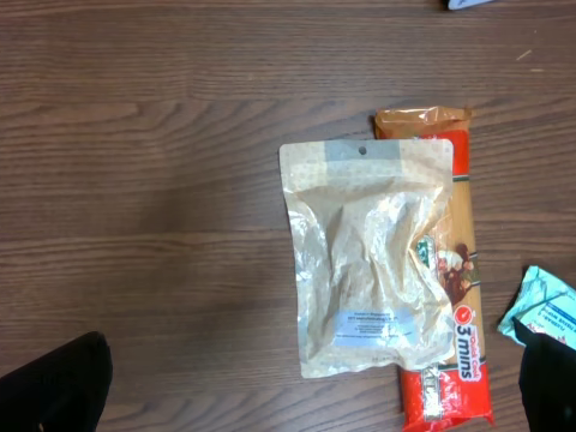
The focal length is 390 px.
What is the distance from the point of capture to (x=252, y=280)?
1.263 feet

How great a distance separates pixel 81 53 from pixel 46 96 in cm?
5.1

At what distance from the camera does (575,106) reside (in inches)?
15.77

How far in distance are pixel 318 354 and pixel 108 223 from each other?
23.8 centimetres

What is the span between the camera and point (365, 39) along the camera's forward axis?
38.5 centimetres

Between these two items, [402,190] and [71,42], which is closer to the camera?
[402,190]

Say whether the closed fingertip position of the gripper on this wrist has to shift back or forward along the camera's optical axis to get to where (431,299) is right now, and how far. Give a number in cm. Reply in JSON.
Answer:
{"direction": "forward", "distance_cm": 25.6}

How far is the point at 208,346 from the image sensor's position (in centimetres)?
38.5

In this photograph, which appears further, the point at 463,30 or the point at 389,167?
the point at 463,30

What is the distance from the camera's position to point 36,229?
372mm

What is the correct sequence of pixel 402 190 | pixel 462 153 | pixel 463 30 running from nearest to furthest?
1. pixel 402 190
2. pixel 462 153
3. pixel 463 30

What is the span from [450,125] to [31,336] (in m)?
0.45

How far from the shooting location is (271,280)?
386 mm

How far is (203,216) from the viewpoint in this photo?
380 millimetres

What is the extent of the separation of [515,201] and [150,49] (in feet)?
1.30

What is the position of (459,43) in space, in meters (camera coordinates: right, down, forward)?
(0.177, -0.178, 0.391)

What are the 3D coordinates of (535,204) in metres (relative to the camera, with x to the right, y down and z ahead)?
(0.266, -0.012, 0.401)

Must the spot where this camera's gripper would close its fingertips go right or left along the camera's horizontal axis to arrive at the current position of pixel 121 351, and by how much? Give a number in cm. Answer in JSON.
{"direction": "left", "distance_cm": 4.1}

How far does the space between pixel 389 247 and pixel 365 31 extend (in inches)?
8.54

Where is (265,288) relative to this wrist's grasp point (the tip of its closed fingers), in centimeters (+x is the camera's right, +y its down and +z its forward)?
(-2.6, 3.7, 29.1)

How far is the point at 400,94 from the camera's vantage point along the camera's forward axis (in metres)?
0.39

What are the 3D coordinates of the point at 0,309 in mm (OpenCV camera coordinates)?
(-266, 86, 373)

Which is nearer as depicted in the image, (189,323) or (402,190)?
(402,190)

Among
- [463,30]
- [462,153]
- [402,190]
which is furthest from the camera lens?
[463,30]

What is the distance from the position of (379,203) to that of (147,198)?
8.57 inches

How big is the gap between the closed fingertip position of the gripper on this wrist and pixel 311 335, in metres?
0.31

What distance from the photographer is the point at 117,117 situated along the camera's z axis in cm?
37.3
